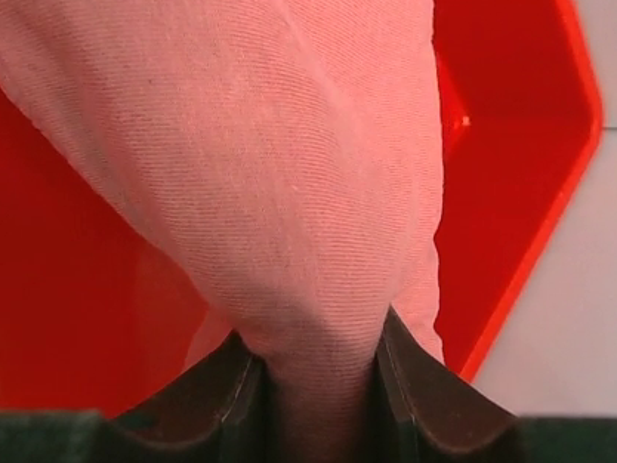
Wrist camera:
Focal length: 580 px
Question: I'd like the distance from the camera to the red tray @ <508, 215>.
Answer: 29.3 cm

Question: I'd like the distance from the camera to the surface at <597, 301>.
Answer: 26.1 cm

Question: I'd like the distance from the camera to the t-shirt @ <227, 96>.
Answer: 9.7 cm

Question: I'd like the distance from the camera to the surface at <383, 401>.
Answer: 9.0 cm

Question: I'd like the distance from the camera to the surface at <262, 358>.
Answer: 10.2 cm

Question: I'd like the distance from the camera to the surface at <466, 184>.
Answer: 32.1 cm

